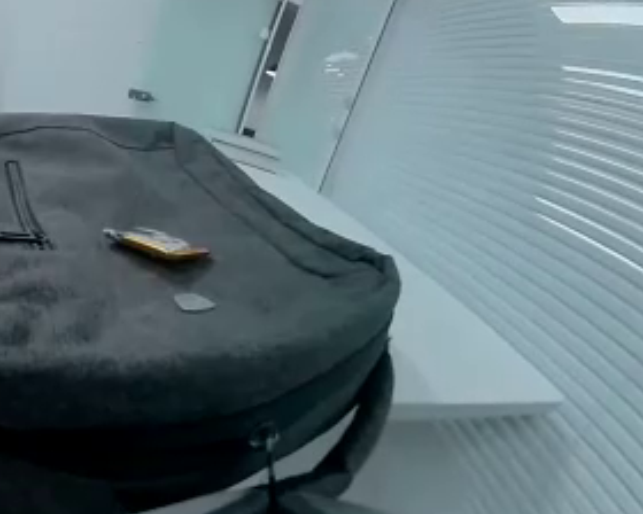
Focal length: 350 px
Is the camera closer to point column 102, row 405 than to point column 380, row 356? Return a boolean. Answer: true
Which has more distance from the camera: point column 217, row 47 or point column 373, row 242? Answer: point column 217, row 47
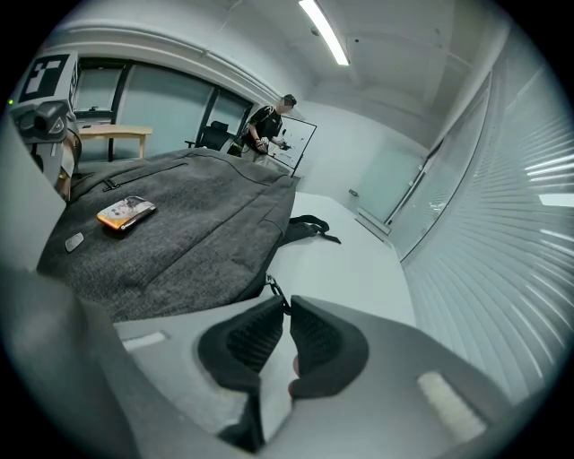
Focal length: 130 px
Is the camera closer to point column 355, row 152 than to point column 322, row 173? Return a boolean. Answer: true
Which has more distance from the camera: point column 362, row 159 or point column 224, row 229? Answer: point column 362, row 159
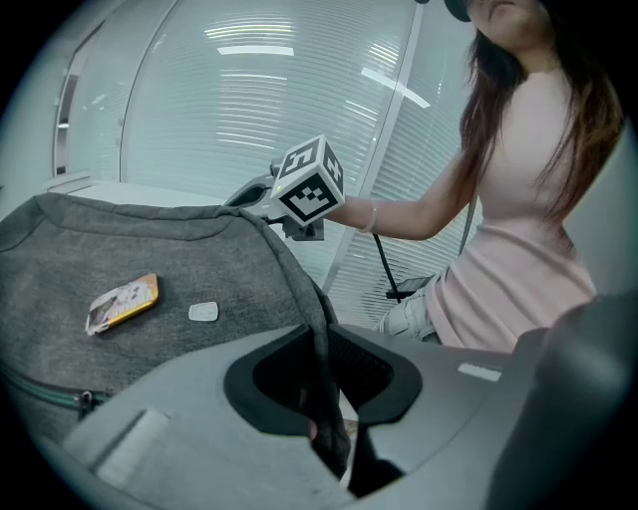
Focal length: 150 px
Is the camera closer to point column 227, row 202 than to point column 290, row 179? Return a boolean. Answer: false
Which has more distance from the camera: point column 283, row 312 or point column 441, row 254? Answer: point column 441, row 254
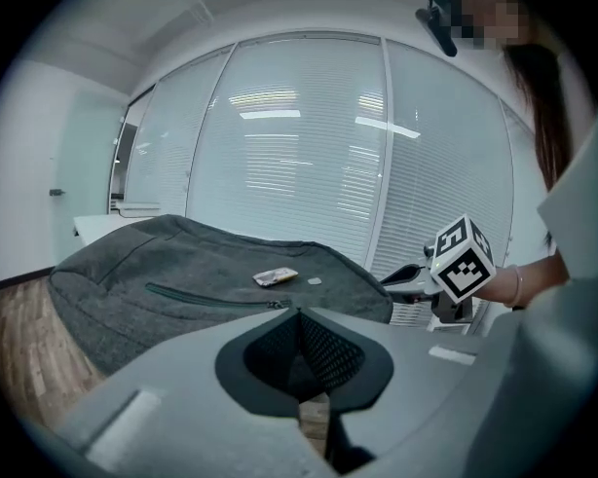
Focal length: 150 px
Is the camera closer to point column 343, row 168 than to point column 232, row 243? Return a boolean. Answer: false
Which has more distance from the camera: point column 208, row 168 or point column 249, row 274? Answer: point column 208, row 168
